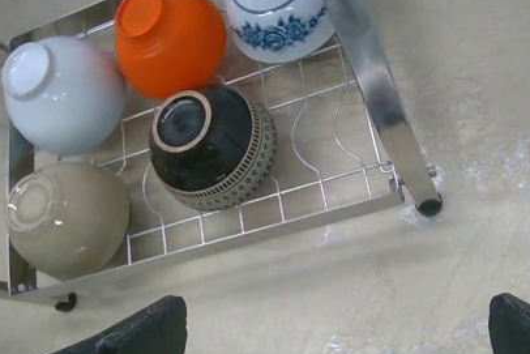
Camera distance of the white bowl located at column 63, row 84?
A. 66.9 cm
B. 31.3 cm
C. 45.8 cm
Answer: C
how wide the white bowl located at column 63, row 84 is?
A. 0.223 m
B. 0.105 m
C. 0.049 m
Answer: B
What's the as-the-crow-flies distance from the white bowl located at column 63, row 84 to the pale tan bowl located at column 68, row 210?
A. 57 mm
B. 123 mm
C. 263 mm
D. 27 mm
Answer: B
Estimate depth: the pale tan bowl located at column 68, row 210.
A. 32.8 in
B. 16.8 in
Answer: B
